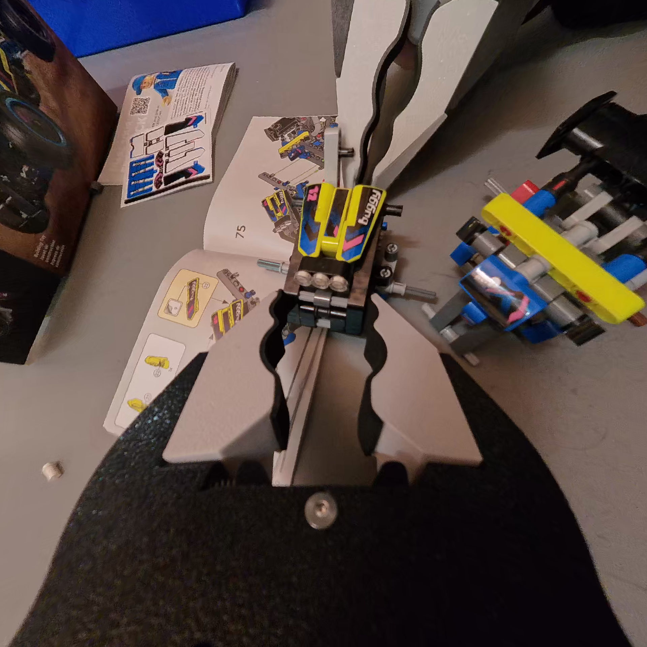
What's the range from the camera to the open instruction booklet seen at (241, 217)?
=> ~0.189 m.
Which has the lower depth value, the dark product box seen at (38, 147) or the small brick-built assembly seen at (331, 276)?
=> The small brick-built assembly.
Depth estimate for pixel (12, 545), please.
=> ~0.155 m.
